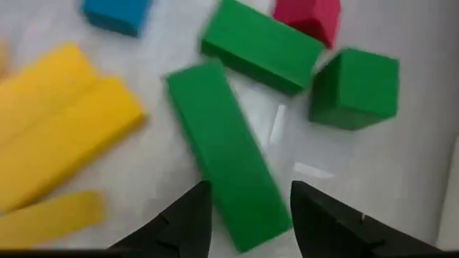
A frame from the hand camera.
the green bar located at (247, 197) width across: 1.1 in
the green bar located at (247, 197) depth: 4.9 in
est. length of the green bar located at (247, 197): 3.6 in
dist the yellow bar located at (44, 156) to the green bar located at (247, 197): 3.6 in
